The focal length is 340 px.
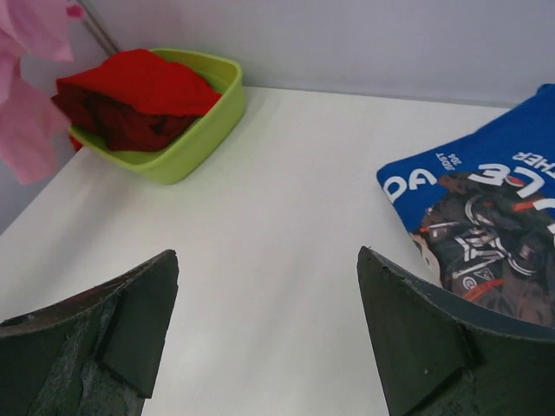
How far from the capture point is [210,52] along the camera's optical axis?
27.55 inches

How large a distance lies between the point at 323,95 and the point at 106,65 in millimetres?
483

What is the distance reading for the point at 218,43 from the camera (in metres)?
0.669

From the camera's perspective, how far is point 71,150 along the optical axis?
2.722ft

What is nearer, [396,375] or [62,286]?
[396,375]

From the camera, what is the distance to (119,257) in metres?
0.546

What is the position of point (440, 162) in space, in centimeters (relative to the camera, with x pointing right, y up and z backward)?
(18.4, 5.4, -37.9)

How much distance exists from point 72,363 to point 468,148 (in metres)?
0.411

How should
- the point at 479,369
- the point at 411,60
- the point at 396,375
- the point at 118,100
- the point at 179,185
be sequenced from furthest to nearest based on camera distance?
the point at 118,100
the point at 179,185
the point at 411,60
the point at 396,375
the point at 479,369

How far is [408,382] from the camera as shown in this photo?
0.310 feet

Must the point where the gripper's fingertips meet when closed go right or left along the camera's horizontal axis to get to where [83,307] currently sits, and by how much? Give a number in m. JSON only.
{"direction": "left", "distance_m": 0.044}

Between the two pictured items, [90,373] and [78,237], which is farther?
[78,237]

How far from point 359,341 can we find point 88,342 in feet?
1.103

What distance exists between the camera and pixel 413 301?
9.2cm

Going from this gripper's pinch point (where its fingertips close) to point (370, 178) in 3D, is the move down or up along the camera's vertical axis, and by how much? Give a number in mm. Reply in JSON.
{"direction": "up", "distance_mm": 66}

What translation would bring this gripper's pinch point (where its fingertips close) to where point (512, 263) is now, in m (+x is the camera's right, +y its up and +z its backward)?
(0.208, -0.025, -0.143)

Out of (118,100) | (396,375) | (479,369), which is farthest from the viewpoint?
(118,100)

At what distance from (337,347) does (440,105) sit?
0.385 m

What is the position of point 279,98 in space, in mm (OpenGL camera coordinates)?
(4, 214, -645)

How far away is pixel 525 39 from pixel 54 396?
548mm

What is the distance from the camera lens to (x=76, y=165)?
0.745 metres

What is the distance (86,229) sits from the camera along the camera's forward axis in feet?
2.010

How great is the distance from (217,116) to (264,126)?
3.49 inches

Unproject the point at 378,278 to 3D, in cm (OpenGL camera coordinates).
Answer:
(3.6, -2.4, -12.0)

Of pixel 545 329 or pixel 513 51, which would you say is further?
pixel 513 51

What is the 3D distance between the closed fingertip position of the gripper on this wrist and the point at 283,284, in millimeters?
290

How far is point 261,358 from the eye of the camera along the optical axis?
387 mm
